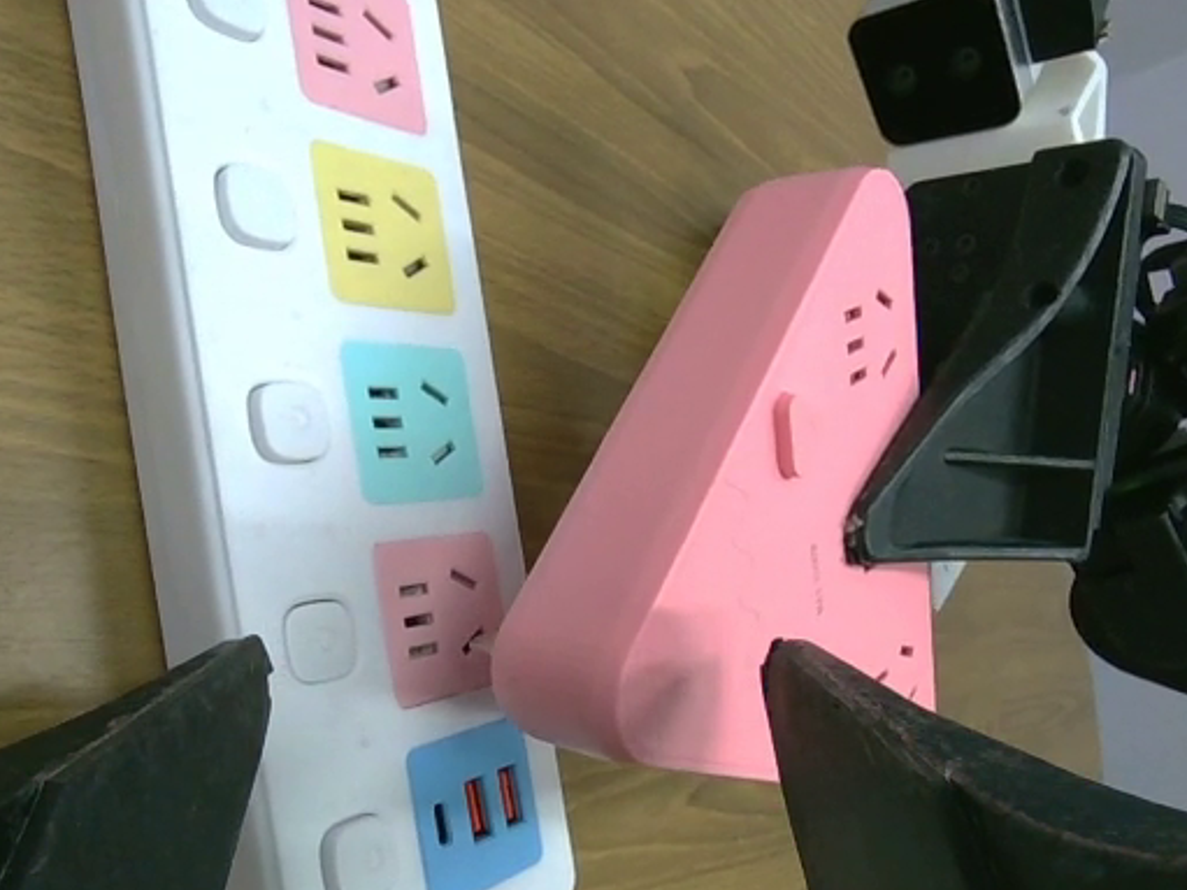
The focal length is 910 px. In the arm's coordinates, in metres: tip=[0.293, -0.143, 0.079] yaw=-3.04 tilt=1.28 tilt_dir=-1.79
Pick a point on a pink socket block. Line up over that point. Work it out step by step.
Pink socket block: pixel (351, 31)
Spot straight below the gripper: (365, 678)
Error right in the image ≈ -0.016 m
Error up in the image ≈ 0.137 m
Image right, in the arm's axes = (cos(yaw), sin(yaw)) = (cos(-3.04), sin(-3.04)) = (-0.995, -0.101)
Image up, in the arm's axes = (-sin(yaw), cos(yaw)) = (0.101, -0.995)
Move = error right · image right + error up · image up = -0.016 · (-0.995, -0.101) + 0.137 · (0.101, -0.995) = (0.030, -0.135) m
Goal = tip + move = (0.293, -0.143) + (0.030, -0.135) = (0.323, -0.278) m
Distance to move = √(0.030² + (-0.135)²) = 0.138 m
Lined up to begin with (within 0.02 m)? 0.138 ≥ 0.02, so no
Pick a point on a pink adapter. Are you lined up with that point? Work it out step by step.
Pink adapter: pixel (693, 554)
Spot straight below the gripper: (365, 678)
Error right in the image ≈ 0.021 m
Error up in the image ≈ 0.017 m
Image right, in the arm's axes = (cos(yaw), sin(yaw)) = (cos(-3.04), sin(-3.04)) = (-0.995, -0.101)
Image up, in the arm's axes = (-sin(yaw), cos(yaw)) = (0.101, -0.995)
Move = error right · image right + error up · image up = 0.021 · (-0.995, -0.101) + 0.017 · (0.101, -0.995) = (-0.019, -0.019) m
Goal = tip + move = (0.293, -0.143) + (-0.019, -0.019) = (0.274, -0.162) m
Distance to move = √((-0.019)² + (-0.019)²) = 0.027 m
Lined up (within 0.02 m)? 0.027 ≥ 0.02, so no
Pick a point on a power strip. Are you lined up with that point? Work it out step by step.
Power strip: pixel (291, 235)
Spot straight below the gripper: (365, 678)
Error right in the image ≈ -0.026 m
Error up in the image ≈ 0.083 m
Image right, in the arm's axes = (cos(yaw), sin(yaw)) = (cos(-3.04), sin(-3.04)) = (-0.995, -0.101)
Image up, in the arm's axes = (-sin(yaw), cos(yaw)) = (0.101, -0.995)
Move = error right · image right + error up · image up = -0.026 · (-0.995, -0.101) + 0.083 · (0.101, -0.995) = (0.034, -0.080) m
Goal = tip + move = (0.293, -0.143) + (0.034, -0.080) = (0.327, -0.223) m
Distance to move = √(0.034² + (-0.080)²) = 0.087 m
Lined up (within 0.02 m)? 0.087 ≥ 0.02, so no
